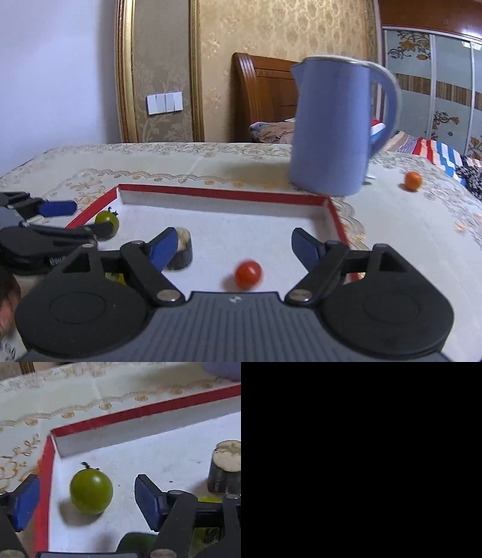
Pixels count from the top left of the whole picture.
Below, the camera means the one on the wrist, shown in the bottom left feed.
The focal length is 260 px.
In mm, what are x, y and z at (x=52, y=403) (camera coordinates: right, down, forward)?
(-107, -87, 391)

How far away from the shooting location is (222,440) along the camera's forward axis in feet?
0.843

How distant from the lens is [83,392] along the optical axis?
41.1 centimetres

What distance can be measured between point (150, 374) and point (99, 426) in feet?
0.730

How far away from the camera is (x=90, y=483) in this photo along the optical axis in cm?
18.0

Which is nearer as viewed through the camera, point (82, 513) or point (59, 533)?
point (59, 533)

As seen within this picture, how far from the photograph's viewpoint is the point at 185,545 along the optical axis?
72 millimetres

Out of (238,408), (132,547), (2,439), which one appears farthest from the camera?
(2,439)

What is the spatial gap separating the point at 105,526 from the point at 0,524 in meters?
0.125

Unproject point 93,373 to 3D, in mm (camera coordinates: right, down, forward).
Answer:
(-50, -165, 477)

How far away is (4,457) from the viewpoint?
0.284m

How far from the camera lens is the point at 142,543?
0.149m

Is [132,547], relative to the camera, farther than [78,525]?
No

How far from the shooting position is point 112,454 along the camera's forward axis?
26.3 cm

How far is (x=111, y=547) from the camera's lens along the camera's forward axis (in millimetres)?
179

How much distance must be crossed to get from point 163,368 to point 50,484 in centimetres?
33.8

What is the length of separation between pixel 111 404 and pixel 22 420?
0.131m
